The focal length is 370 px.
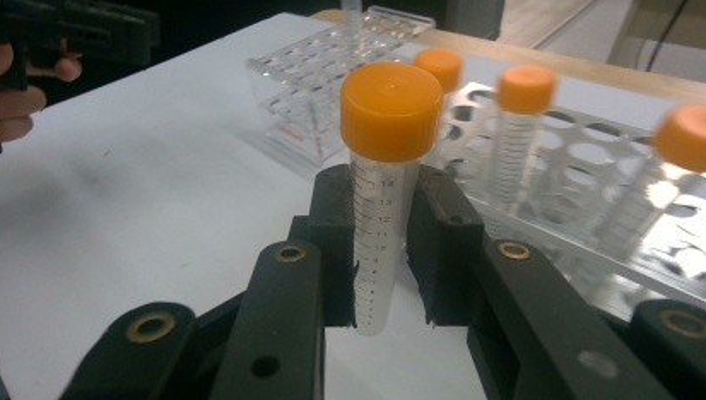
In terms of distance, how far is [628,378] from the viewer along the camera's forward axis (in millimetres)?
45

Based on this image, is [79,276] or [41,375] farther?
[79,276]

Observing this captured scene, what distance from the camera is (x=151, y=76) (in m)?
0.47

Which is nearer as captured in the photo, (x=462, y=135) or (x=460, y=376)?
(x=460, y=376)

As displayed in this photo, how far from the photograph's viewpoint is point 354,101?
2.46 inches

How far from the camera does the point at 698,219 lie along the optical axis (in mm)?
151

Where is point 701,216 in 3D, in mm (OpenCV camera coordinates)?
(144, 7, 152)

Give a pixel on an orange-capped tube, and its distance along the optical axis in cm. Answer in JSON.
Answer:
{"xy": [385, 178], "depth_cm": 7.3}

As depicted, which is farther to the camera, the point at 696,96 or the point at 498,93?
the point at 696,96

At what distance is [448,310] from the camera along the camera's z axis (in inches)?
3.20

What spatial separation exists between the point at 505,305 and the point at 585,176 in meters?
0.14

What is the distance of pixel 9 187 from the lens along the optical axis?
32.3 centimetres

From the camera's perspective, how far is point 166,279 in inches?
9.52

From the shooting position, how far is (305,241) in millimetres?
74

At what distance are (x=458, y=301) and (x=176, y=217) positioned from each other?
25.5cm

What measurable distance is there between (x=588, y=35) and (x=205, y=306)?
254.6 centimetres

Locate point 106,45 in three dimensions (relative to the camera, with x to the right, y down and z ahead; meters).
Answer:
(-0.137, -0.086, 0.205)

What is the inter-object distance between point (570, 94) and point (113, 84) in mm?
519
